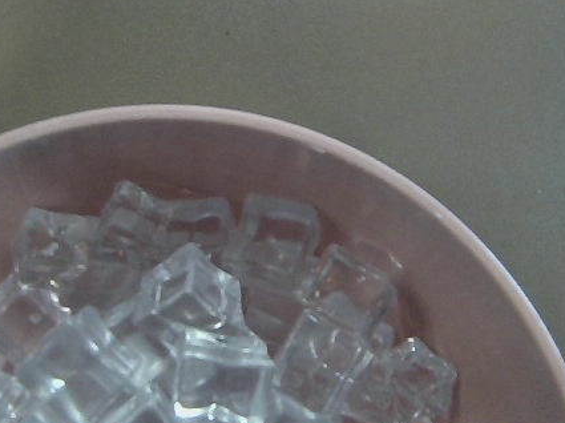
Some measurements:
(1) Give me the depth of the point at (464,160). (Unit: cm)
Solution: That's 24.9 centimetres.
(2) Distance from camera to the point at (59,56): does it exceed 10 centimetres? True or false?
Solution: true
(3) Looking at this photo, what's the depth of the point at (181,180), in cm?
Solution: It's roughly 18.0 centimetres from the lens.
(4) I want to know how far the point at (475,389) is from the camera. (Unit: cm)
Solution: Somewhere near 18.2 centimetres.
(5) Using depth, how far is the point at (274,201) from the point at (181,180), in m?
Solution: It comes to 0.029 metres.
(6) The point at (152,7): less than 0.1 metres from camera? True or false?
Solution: false
